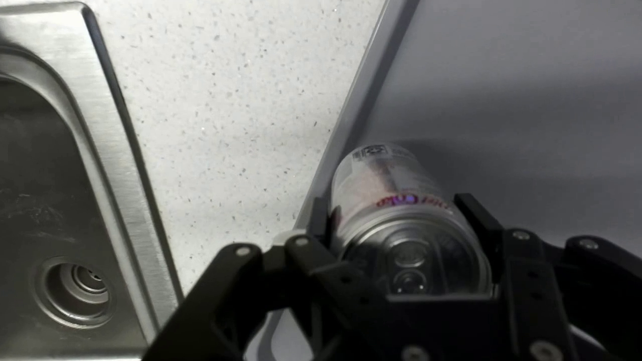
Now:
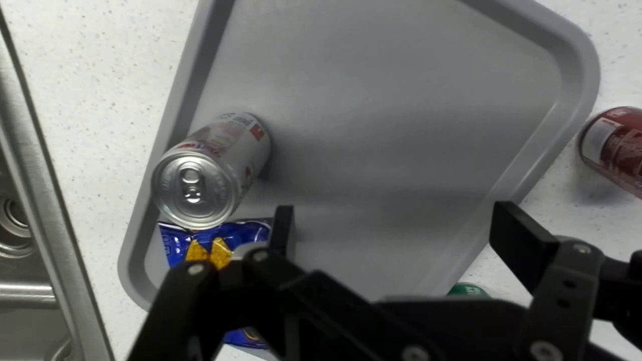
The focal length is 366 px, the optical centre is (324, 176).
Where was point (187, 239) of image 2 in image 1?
hidden
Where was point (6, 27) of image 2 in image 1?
[121, 93]
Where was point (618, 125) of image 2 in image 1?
out of view
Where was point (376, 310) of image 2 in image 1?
on the gripper
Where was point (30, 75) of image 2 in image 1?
[147, 145]
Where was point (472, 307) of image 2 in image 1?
on the gripper
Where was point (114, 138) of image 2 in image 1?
[243, 208]
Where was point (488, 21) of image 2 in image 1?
out of view
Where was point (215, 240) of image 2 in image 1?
hidden
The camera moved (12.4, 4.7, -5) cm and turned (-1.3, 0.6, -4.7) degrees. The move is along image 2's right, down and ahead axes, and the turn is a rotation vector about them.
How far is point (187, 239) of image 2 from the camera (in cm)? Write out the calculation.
Match in image 1: hidden, so can't triangulate
Estimated depth ~ 33.2 cm
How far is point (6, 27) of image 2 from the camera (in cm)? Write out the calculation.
Match in image 1: (121, 93)
Lens distortion: small
Without the rotation = (121, 93) rotated by (1.3, -0.6, 4.7) degrees = (123, 67)
Shift in x = 123 - 6 = 117 px
Pixels from centre = 123 - 324 = -201 px
Depth = (focal length * move right - pixels from centre * move ahead) / shift = (366 * 12.4 - (-201) * (-5)) / 117 = (4538.4 - 1005) / 117 = 3533.4 / 117 = 30.2 cm
